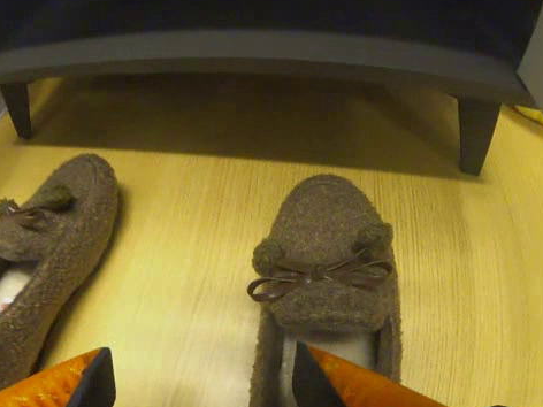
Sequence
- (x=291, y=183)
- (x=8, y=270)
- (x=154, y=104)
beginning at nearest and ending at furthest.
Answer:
(x=8, y=270) < (x=291, y=183) < (x=154, y=104)

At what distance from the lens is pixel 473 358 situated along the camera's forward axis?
216 millimetres

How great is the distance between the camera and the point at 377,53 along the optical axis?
21.4cm

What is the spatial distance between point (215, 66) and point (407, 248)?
202 mm

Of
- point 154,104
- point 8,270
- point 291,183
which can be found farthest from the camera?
point 154,104

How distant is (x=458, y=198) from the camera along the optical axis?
0.963ft

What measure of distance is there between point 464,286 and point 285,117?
234mm

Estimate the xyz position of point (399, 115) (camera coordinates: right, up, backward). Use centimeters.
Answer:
(13.5, 10.0, -35.2)

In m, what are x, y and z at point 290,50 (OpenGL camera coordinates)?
(0.016, 0.111, -0.218)

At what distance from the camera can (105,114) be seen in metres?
0.35

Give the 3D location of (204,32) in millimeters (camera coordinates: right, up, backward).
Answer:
(-43, 140, -235)

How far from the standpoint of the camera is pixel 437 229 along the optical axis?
27.7cm

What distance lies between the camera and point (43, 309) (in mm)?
185

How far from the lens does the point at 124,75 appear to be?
0.40 metres

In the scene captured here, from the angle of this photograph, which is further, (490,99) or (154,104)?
(154,104)

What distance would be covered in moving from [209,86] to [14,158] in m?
0.23

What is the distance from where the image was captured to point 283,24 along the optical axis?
0.780 feet

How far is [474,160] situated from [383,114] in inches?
4.25

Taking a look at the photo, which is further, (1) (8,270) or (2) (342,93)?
(2) (342,93)

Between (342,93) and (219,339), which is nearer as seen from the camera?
(219,339)

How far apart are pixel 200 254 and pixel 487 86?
0.24m

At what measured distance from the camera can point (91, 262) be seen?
9.03 inches

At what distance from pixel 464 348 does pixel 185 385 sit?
0.20 metres
